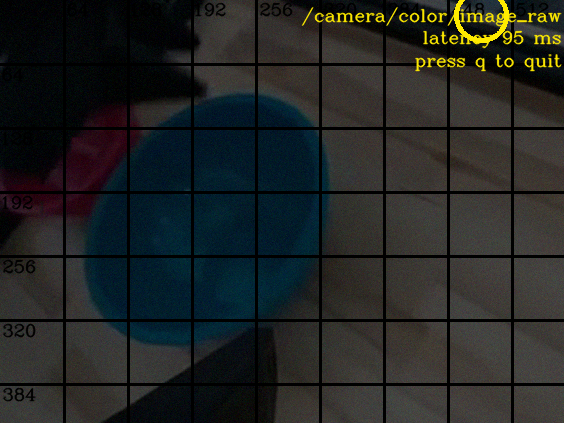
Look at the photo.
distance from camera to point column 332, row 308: 36.5 cm
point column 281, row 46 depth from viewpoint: 49.1 cm
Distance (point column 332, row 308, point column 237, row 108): 12.5 cm
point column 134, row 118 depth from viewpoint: 47.0 cm
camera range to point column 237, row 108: 37.4 cm
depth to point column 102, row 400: 41.0 cm
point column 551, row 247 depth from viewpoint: 32.1 cm
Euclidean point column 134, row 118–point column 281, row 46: 11.9 cm
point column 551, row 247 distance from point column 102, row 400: 28.3 cm
